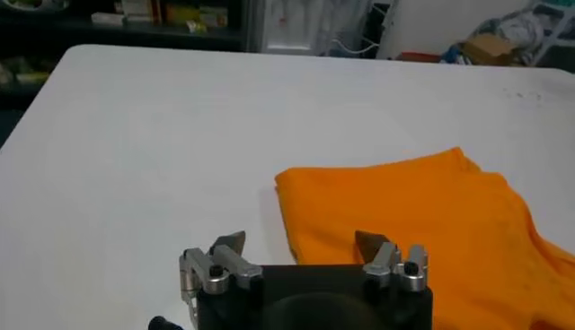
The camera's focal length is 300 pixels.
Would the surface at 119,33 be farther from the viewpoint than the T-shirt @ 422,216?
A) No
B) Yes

B)

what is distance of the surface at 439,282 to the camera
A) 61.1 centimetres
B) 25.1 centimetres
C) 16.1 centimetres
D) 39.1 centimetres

B)

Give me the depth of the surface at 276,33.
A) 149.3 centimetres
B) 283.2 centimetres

A)

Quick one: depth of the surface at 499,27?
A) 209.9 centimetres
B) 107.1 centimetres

A)

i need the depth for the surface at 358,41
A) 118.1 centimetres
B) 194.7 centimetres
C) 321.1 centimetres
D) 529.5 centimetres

B)

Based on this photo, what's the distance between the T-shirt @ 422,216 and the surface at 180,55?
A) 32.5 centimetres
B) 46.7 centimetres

B)

